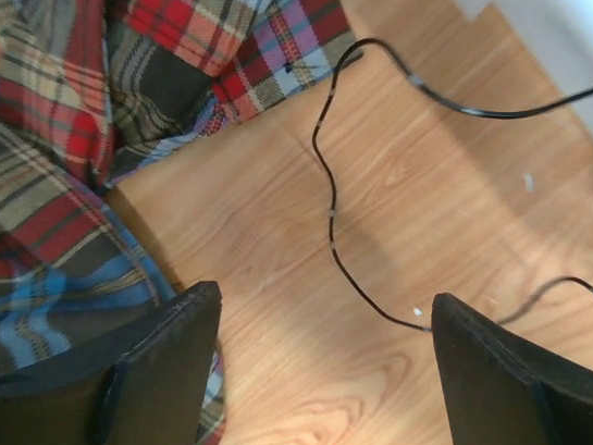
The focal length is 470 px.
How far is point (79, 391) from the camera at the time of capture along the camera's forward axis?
70mm

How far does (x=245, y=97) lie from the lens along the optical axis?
0.564ft

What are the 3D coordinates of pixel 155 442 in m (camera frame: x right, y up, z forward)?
(-0.030, -0.046, 0.099)

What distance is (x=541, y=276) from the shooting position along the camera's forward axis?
0.17 m

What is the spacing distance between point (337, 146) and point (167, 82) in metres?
0.07

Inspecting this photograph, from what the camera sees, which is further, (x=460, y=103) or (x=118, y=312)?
(x=118, y=312)

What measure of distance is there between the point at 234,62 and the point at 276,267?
0.08 meters

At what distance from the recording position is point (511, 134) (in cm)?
16.3

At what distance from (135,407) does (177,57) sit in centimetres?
12.1

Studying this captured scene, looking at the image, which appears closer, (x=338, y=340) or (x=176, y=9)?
(x=176, y=9)

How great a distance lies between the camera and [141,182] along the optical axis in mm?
196

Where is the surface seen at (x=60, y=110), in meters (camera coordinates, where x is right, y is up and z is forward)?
(-0.088, 0.042, 0.181)

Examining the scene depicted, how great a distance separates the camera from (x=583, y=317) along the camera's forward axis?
0.562 feet

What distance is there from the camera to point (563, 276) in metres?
0.17

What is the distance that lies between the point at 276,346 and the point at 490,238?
98 millimetres

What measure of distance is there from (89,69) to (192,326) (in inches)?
4.05

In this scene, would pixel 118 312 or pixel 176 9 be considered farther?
pixel 118 312

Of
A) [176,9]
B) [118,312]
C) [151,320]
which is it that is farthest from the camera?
[118,312]

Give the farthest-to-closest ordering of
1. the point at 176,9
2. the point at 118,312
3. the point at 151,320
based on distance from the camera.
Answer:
the point at 118,312
the point at 176,9
the point at 151,320

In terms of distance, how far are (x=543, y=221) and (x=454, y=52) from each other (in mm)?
69

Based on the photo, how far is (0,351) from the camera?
0.617 feet

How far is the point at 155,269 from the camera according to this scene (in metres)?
0.19

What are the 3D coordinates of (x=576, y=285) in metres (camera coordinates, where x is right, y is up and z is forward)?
(0.106, -0.024, 0.169)
